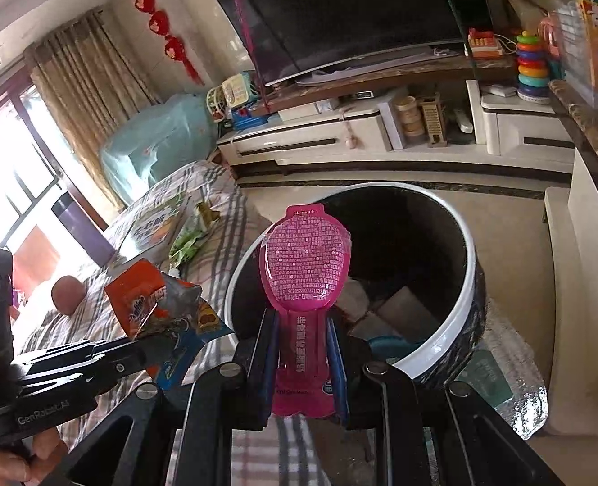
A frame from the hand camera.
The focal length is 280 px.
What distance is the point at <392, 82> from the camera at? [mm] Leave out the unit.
856
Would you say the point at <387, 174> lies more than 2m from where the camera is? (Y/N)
N
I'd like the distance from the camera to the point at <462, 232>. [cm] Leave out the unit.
17
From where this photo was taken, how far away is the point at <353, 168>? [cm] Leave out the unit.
125
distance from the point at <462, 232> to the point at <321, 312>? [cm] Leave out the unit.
12
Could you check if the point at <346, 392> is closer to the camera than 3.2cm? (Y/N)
N
